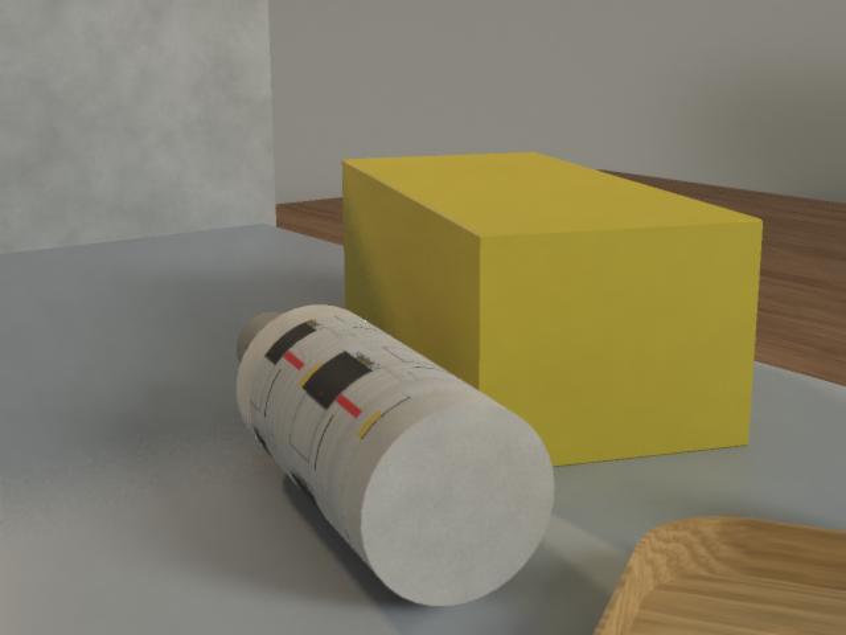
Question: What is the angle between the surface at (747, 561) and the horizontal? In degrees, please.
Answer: 90

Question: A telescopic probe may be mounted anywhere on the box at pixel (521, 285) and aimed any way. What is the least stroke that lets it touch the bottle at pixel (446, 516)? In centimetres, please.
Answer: 1.8

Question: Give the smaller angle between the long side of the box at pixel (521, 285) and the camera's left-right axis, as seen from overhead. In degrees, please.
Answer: 75

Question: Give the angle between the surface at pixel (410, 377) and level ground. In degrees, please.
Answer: 4

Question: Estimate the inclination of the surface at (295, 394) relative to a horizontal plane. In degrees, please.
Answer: 58

